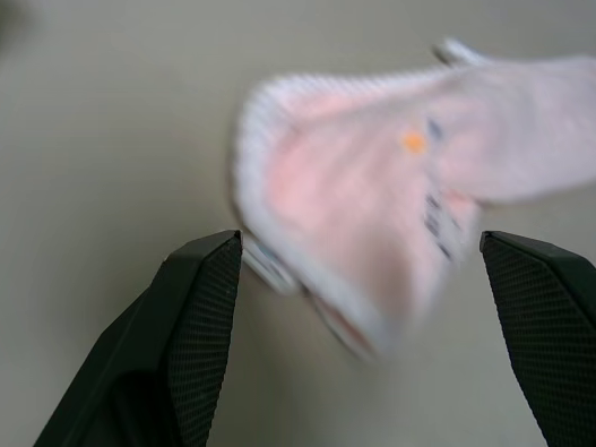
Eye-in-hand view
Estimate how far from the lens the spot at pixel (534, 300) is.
Looks like 7.9 centimeters.
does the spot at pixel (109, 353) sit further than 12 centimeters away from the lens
no
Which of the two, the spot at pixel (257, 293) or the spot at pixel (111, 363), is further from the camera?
The spot at pixel (257, 293) lies farther out.
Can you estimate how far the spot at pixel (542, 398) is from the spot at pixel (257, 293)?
Around 10.9 centimeters, point to point.
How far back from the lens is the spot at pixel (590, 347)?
It's 6.3 centimeters away.
